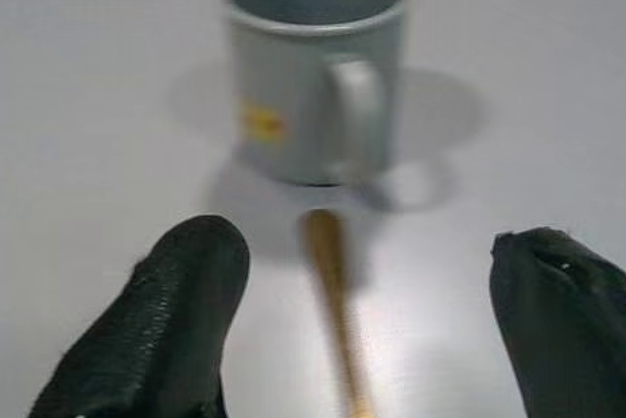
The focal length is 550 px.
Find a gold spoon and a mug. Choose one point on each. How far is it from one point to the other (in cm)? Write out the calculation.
Gold spoon: at (339, 332), depth ≈ 20.1 cm
Mug: at (317, 62), depth ≈ 20.5 cm
Offset in the image plane ≈ 9.9 cm
Depth offset = 20.5 - 20.1 = 0.4 cm
Straight-line distance = √(offset in the image plane² + depth offset²) = √(9.9² + 0.4²) = 9.9 cm
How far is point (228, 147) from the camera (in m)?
0.282
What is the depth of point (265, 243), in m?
0.233
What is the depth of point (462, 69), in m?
0.338
